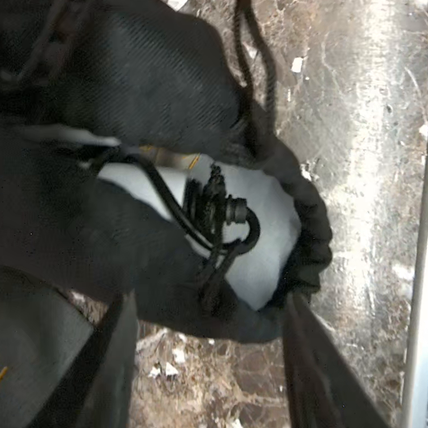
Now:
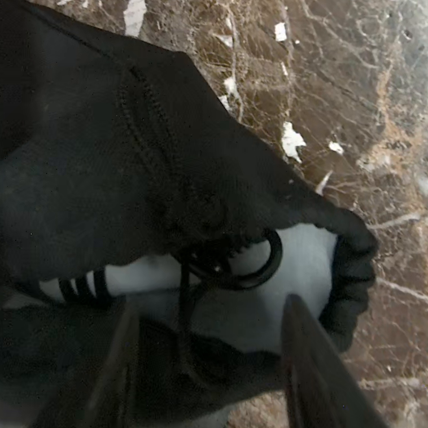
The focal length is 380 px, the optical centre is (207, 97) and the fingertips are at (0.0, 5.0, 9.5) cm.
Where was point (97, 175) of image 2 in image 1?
[187, 68]
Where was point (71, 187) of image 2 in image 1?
[166, 65]
